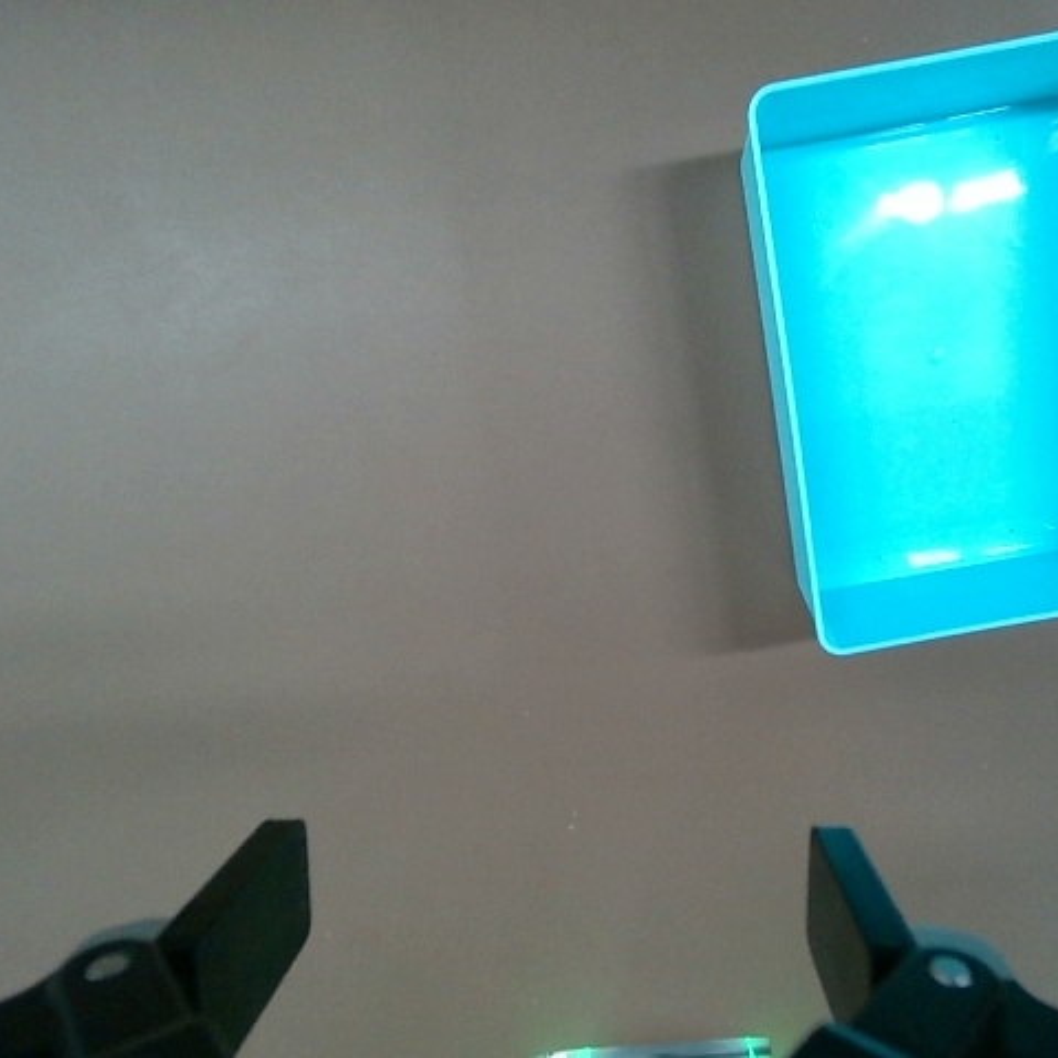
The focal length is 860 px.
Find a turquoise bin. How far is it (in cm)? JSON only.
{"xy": [981, 219], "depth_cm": 56.5}
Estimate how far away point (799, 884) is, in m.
0.654
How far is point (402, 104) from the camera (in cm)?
54.7
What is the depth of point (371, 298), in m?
0.570
